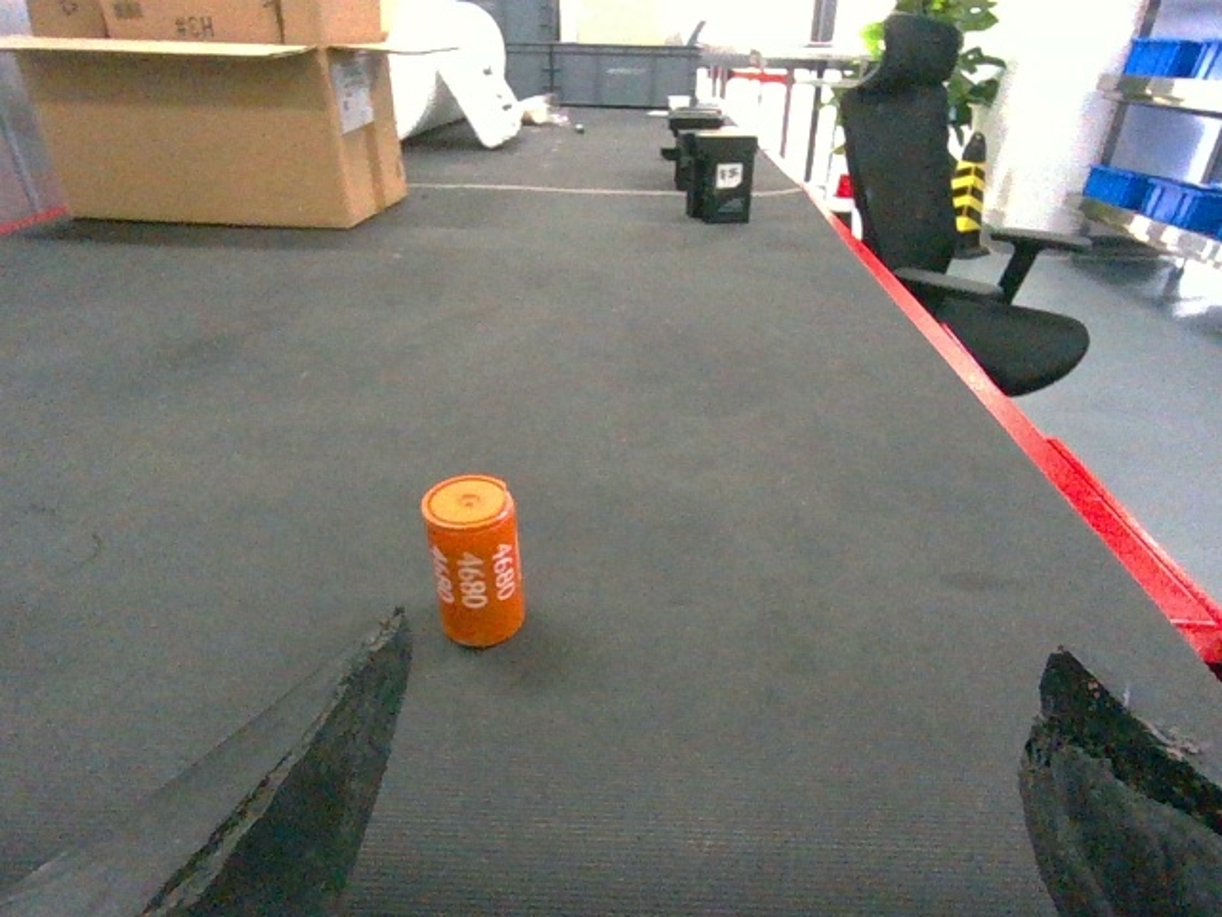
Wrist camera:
How long is the orange cap at column 474, row 562 from one end to the other (inches)? Round it. Don't use digits. Four inches
For a 1 inch opening, is the orange cap at column 474, row 562 narrow enough? No
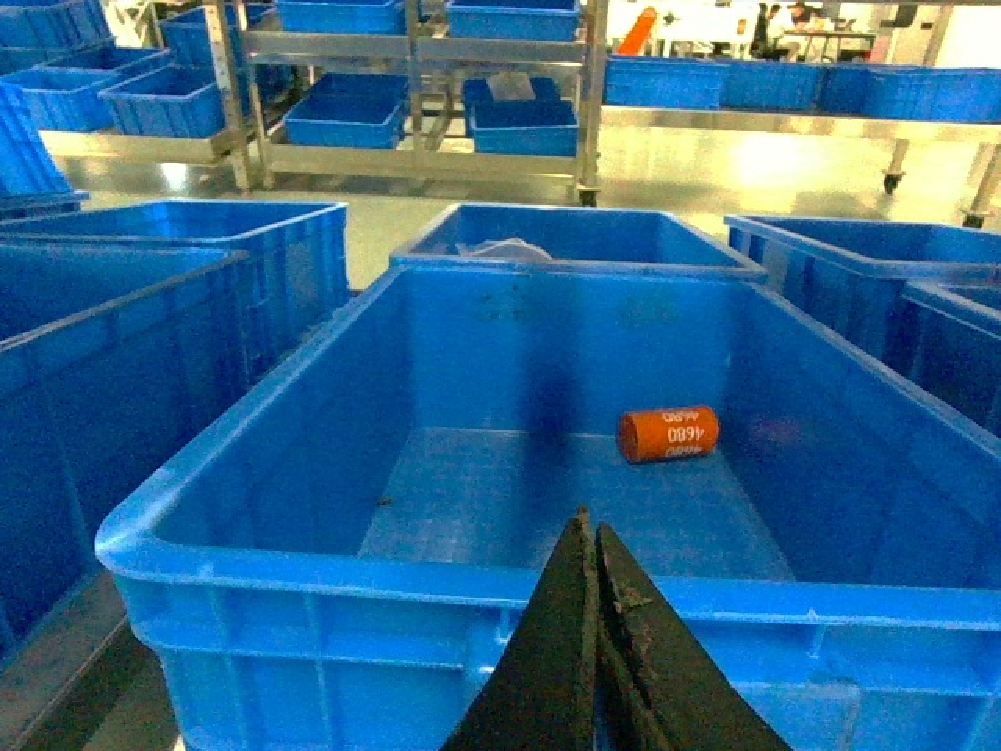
How long is the cap at column 668, row 431 from one end to the other (inches)? Round it. Don't use digits. Three inches
For a 4 inches opening, is the cap at column 668, row 431 narrow enough? Yes
